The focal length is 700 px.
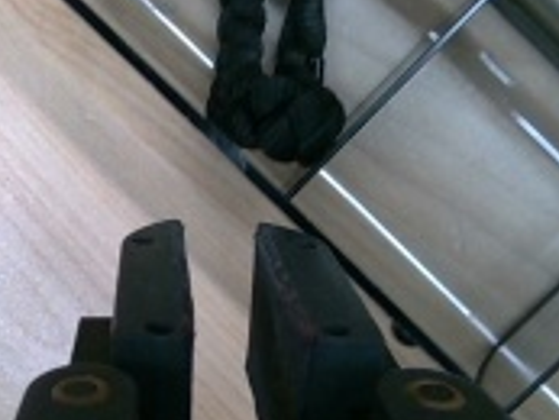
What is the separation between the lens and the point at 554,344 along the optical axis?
0.550 feet

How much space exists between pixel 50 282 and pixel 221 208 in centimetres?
4.4

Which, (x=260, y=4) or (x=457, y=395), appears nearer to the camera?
(x=457, y=395)

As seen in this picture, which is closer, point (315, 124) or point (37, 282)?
point (315, 124)

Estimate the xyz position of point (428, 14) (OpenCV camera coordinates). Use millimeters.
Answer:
(31, -42, 163)

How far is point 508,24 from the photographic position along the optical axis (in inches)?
6.44

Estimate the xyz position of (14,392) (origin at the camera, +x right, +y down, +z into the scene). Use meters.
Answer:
(-0.063, 0.044, 0.158)

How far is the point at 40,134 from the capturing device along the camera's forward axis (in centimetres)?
15.7

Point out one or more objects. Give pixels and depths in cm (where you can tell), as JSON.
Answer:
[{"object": "black braided cord", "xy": [269, 79]}, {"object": "box", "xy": [447, 195], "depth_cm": 16.5}]

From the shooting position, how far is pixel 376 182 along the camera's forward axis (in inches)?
6.44

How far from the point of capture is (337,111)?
0.432 feet

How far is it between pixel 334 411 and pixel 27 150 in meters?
0.108

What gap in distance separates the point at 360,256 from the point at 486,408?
9.2cm

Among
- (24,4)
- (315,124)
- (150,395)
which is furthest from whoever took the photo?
(24,4)

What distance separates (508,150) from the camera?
16.5 centimetres

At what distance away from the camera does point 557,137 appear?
16.6 centimetres

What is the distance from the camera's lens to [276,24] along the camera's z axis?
6.26 inches

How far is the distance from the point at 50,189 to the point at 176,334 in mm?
96
